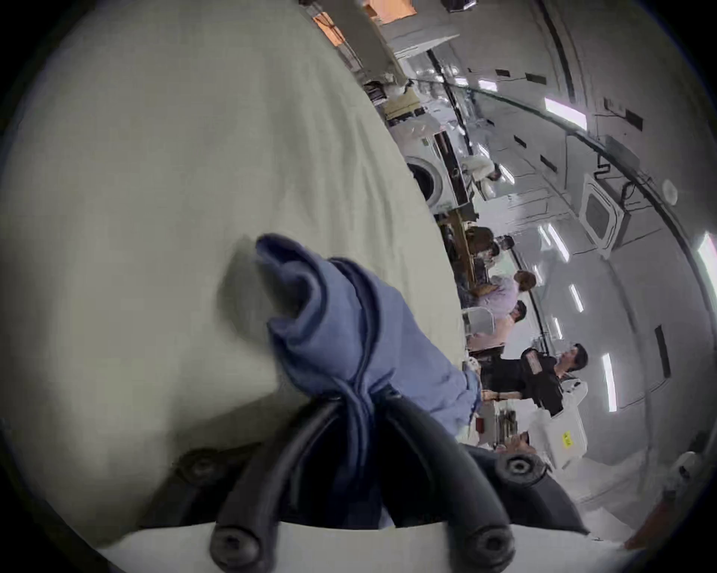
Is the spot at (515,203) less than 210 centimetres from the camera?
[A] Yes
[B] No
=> [B] No
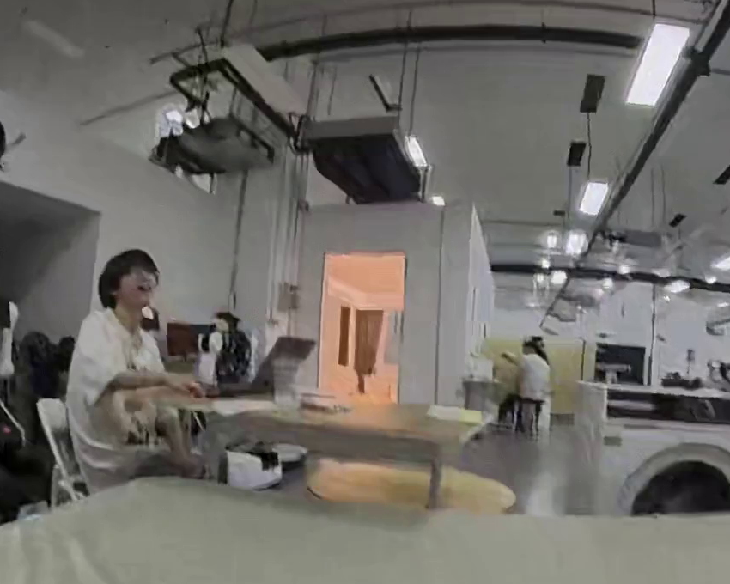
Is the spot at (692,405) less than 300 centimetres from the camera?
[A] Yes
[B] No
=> [A] Yes
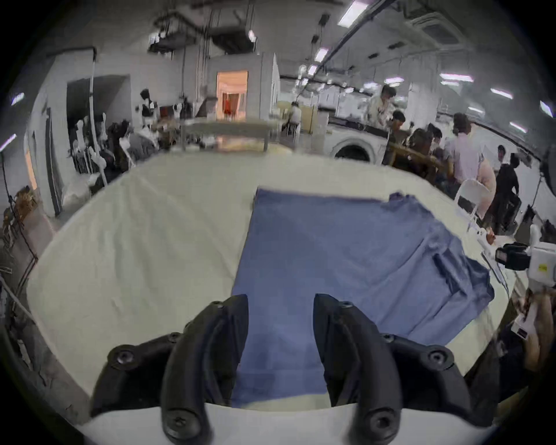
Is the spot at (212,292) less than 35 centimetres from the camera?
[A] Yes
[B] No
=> [A] Yes
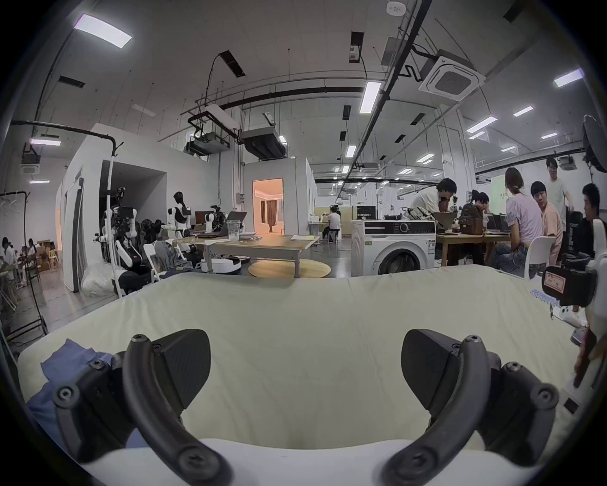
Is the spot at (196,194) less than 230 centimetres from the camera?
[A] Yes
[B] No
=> [B] No
